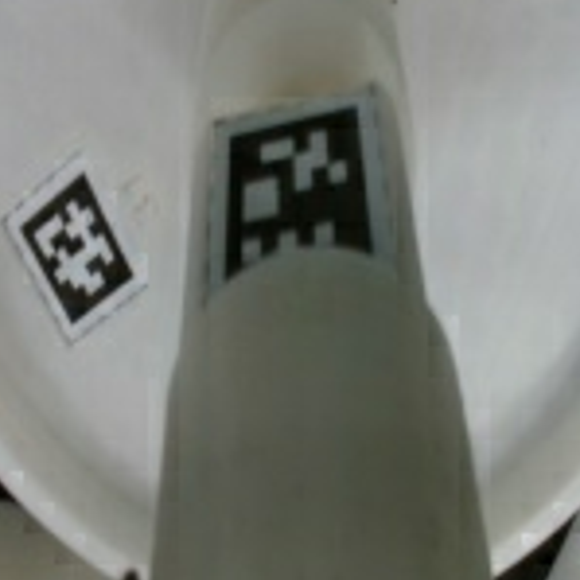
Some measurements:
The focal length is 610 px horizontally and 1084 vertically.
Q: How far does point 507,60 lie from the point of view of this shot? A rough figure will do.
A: Roughly 137 millimeters.
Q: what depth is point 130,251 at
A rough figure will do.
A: Approximately 151 millimeters.
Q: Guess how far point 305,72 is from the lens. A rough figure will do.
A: Around 101 millimeters.
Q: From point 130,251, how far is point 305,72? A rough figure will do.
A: That's roughly 68 millimeters.
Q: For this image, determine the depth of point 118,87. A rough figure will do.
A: The depth is 136 millimeters.
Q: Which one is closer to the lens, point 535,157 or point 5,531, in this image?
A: Point 535,157 is nearer.
